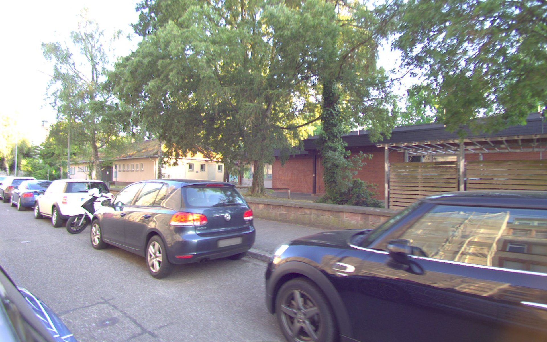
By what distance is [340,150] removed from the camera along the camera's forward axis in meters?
11.9

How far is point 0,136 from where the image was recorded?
51797 mm

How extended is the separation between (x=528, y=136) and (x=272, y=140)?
7.04 m

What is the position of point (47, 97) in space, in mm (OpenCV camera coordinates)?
(-17699, -5579, 22666)

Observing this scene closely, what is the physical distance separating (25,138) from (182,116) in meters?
67.1

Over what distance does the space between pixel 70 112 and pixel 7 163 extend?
159 feet

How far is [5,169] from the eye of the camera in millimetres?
62277

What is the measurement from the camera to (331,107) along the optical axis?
11.9m

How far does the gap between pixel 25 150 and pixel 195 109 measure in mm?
63385

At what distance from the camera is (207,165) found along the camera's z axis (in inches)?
1349

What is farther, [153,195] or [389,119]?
[389,119]

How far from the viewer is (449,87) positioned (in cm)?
534

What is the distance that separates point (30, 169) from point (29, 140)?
14995 millimetres

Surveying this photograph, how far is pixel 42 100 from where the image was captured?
2267 centimetres

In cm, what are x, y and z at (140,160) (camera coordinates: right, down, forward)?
(-1440, -105, 3187)

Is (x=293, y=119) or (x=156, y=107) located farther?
(x=293, y=119)

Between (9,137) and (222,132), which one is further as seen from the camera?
(9,137)

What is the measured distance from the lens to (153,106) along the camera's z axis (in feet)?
31.7

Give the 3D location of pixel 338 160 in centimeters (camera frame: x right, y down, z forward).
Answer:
(265, -34, 1081)

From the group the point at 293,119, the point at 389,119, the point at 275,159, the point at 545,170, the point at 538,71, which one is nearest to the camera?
the point at 538,71

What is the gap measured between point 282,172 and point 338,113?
1427 cm

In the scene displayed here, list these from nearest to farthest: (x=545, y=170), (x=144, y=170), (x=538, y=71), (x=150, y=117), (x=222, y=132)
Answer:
1. (x=538, y=71)
2. (x=545, y=170)
3. (x=150, y=117)
4. (x=222, y=132)
5. (x=144, y=170)

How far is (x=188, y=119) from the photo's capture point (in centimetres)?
1228
